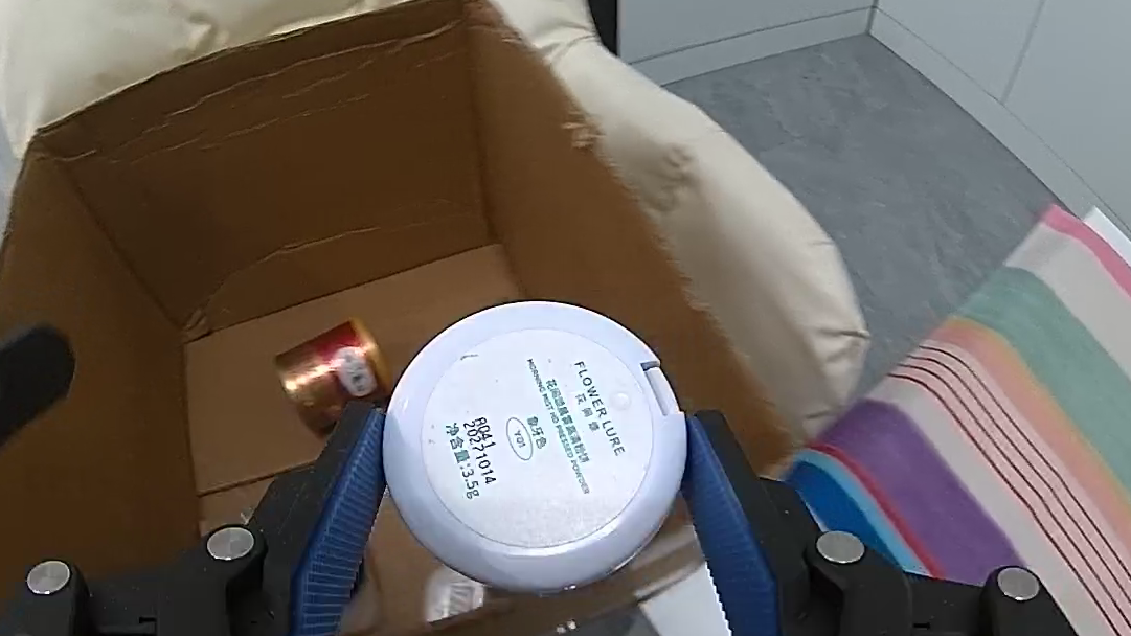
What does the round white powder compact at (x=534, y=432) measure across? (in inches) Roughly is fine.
2
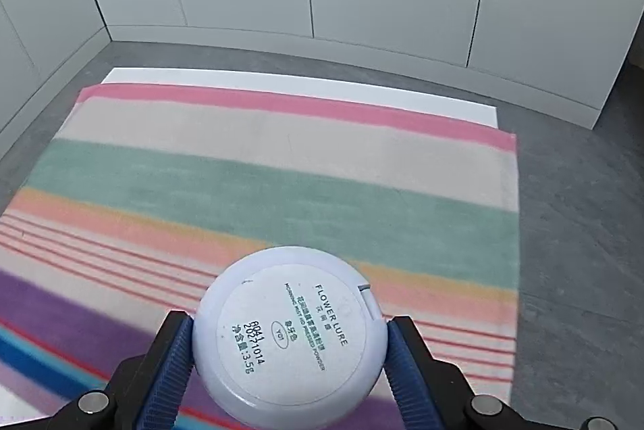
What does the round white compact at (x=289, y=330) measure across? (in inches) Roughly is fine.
2
